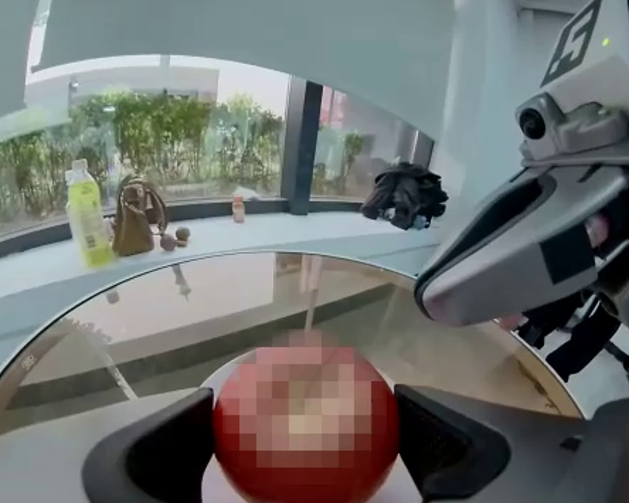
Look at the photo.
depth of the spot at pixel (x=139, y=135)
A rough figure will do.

0.64 m.

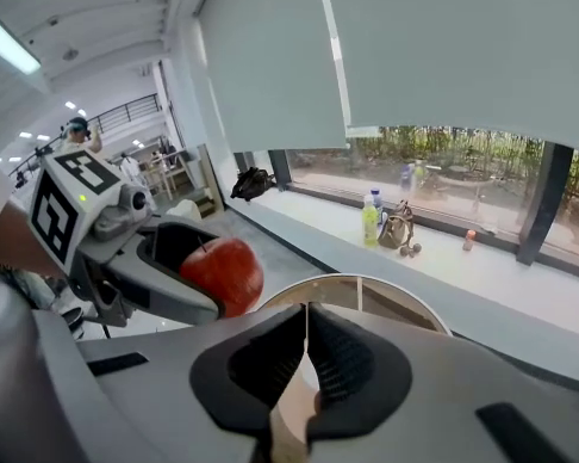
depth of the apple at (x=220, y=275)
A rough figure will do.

0.14 m.

